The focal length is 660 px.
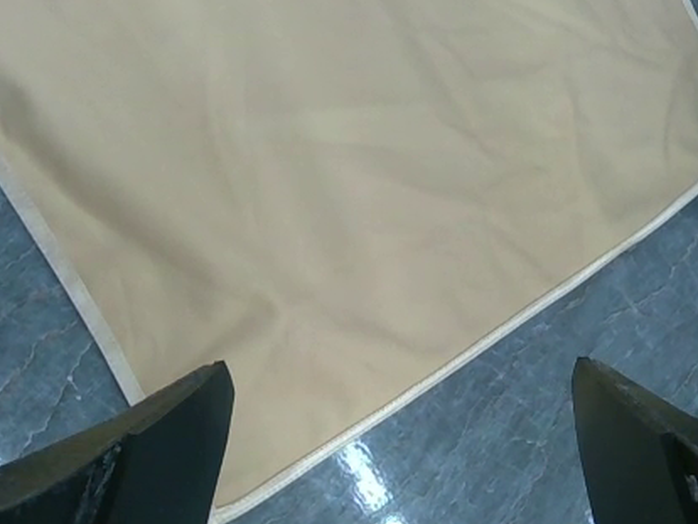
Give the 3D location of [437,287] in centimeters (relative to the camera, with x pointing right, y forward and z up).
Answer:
(5.3, 38.9, -1.5)

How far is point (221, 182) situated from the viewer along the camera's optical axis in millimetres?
345

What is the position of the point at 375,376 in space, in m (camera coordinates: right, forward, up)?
(0.015, 0.368, -0.064)

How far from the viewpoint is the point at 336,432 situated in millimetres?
357

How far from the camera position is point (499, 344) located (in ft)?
1.32

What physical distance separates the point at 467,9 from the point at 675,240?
0.22 metres

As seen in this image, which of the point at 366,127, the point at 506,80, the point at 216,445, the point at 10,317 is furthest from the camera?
the point at 506,80

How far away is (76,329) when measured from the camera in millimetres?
315

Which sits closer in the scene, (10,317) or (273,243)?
(10,317)

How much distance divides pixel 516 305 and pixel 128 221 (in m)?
0.23

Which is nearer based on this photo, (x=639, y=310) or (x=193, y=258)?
(x=193, y=258)

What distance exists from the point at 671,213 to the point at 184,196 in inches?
13.53

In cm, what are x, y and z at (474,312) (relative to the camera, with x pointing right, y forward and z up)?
(7.7, 39.7, -3.1)

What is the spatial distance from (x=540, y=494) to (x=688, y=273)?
20.3 centimetres

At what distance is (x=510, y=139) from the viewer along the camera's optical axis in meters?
0.42

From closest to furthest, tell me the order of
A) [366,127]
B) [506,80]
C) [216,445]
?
[216,445] < [366,127] < [506,80]

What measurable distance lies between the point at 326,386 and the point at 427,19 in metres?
0.23

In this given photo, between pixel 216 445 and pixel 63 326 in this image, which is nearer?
pixel 216 445

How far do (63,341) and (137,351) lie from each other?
32mm

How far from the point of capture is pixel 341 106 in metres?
0.38

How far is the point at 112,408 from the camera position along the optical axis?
31.8 centimetres

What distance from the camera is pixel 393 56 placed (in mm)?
392

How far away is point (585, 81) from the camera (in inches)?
17.66
